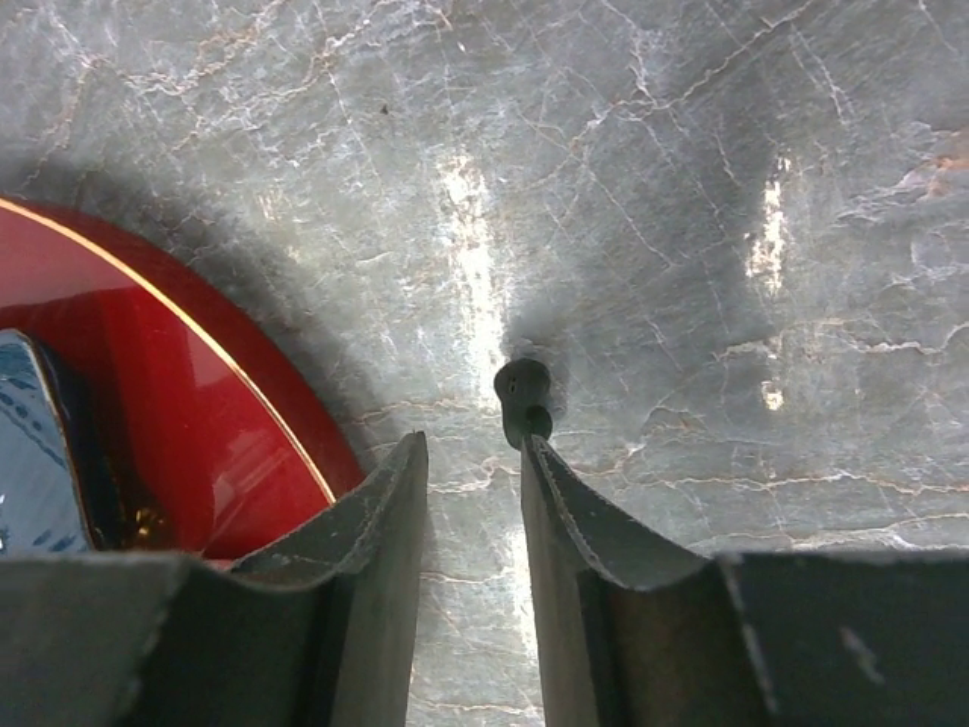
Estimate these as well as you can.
Please say if the red plate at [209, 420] is on the left or right of the tool. Answer in a sentence.
Answer: For the red plate, it's left.
Give the along-axis distance from the fingertip plane to the red plate. (Unit: cm) A rough figure will do. Tell me briefly.
Answer: 5 centimetres more.
